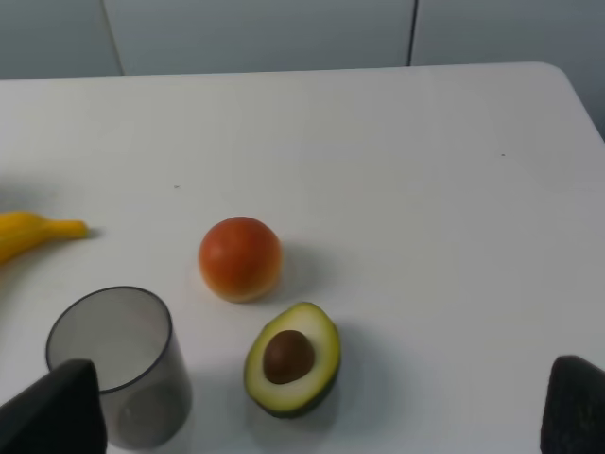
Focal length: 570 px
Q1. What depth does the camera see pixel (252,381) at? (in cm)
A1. 37 centimeters.

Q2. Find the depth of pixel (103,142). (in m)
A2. 0.59 meters.

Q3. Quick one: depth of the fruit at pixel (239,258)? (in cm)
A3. 42 centimeters.

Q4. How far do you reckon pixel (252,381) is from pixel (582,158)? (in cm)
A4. 40 centimeters.

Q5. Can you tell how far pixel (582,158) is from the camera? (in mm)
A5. 567 millimeters.

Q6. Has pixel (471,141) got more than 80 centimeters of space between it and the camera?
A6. No.

